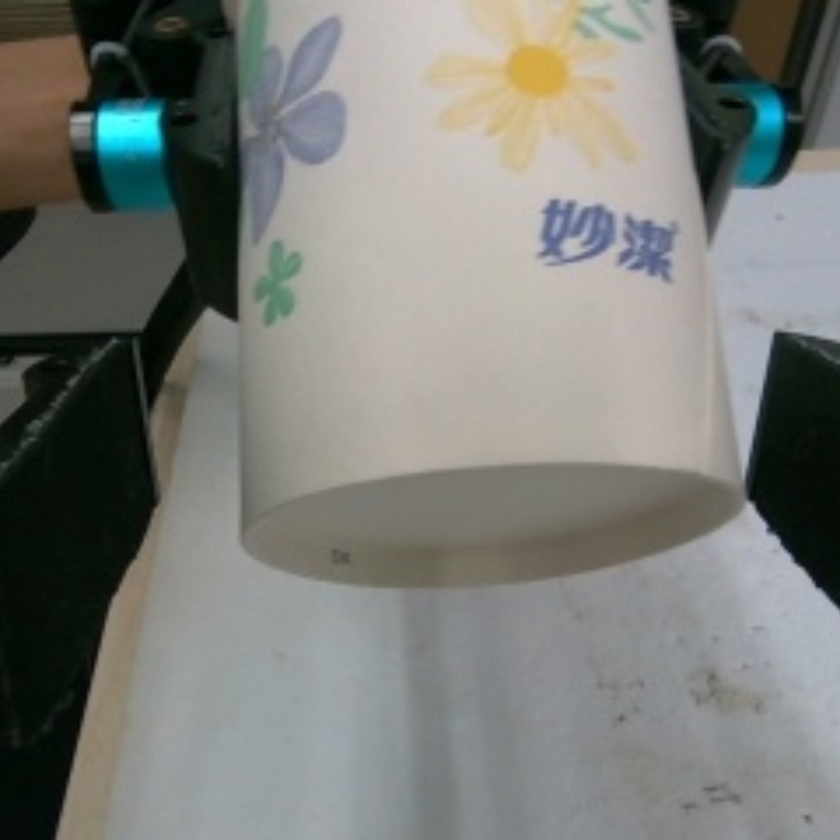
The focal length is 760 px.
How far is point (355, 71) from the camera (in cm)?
9.4
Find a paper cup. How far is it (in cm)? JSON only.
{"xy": [491, 446], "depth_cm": 8.4}
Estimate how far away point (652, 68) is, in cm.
10.1
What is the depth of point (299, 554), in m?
0.112
